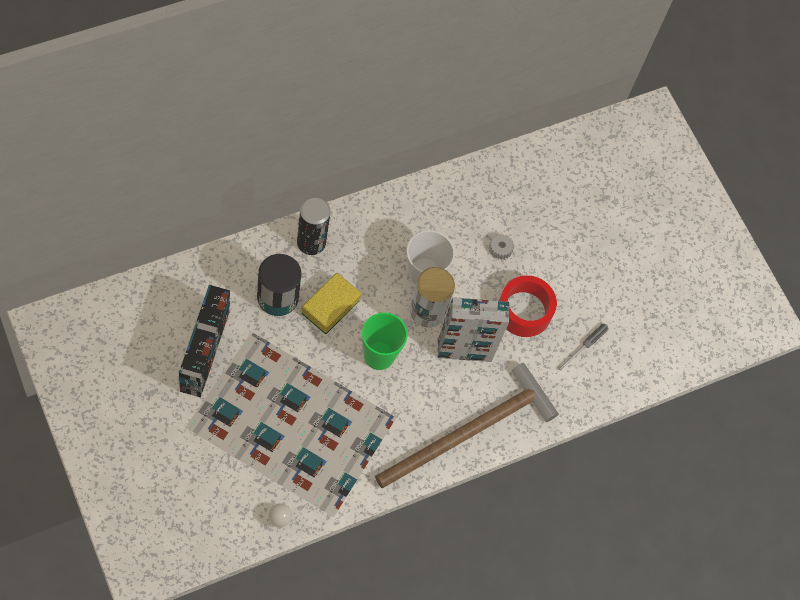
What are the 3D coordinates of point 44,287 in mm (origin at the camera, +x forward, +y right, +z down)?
(2853, -661, -23)

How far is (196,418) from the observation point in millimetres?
2624

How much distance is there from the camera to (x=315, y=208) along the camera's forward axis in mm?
2660

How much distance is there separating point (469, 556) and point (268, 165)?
3.247ft

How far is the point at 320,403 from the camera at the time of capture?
2.659 m

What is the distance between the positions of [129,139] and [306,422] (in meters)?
0.567

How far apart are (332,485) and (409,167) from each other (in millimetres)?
749

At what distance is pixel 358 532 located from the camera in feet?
10.644

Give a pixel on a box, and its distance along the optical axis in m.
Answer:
(204, 341), 2.582 m

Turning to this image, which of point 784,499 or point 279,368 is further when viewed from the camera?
point 784,499

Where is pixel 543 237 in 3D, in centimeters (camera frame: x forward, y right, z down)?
(283.7, 26.5, -11.6)

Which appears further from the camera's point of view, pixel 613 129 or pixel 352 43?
pixel 613 129

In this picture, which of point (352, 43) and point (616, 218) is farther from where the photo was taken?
point (616, 218)

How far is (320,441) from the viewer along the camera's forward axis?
263.1cm

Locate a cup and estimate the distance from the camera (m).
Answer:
[383, 340], 2.707 m

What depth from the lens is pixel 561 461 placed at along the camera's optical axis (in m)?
3.357

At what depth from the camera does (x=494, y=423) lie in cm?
266.4

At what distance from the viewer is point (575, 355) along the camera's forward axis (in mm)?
2737

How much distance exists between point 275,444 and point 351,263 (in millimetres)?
370
